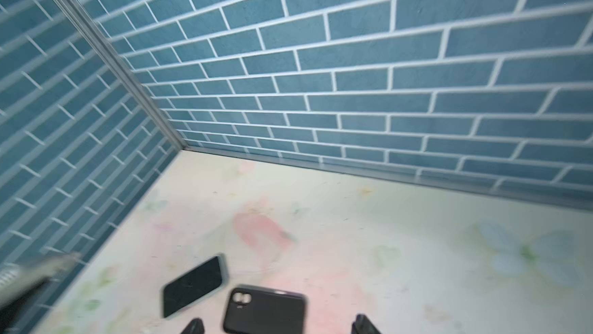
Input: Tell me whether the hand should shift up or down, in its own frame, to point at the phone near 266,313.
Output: Down.
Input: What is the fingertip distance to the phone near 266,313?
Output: 35.0 cm.
